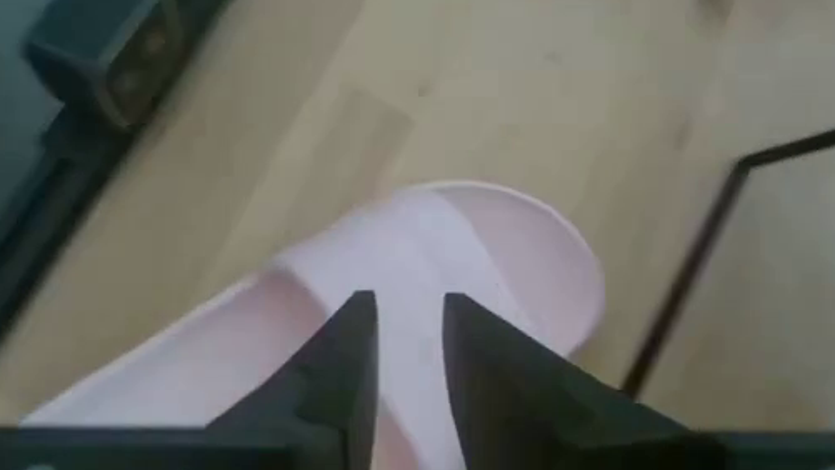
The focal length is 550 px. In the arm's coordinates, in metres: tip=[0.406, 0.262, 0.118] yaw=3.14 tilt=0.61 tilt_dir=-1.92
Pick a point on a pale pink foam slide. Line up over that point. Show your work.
Pale pink foam slide: at (459, 237)
Going straight down, the gripper lands at: (321, 337)
Offset right in the picture ≈ 0.041 m
Offset up in the picture ≈ 0.034 m
Picture right, in the arm's axes = (cos(yaw), sin(yaw)) = (cos(3.14), sin(3.14)) = (-1.000, 0.002)
Picture up, in the arm's axes = (-sin(yaw), cos(yaw)) = (-0.002, -1.000)
Move = offset right * picture right + offset up * picture up = 0.041 * (-1.000, 0.002) + 0.034 * (-0.002, -1.000) = (-0.041, -0.034) m
New position = tip + move = (0.406, 0.262) + (-0.041, -0.034) = (0.365, 0.228) m
Length of the move = sqrt((-0.041)^2 + (-0.034)^2) = 0.053 m
Lined up before moving (within 0.02 m)? 0.053 >= 0.02, so no
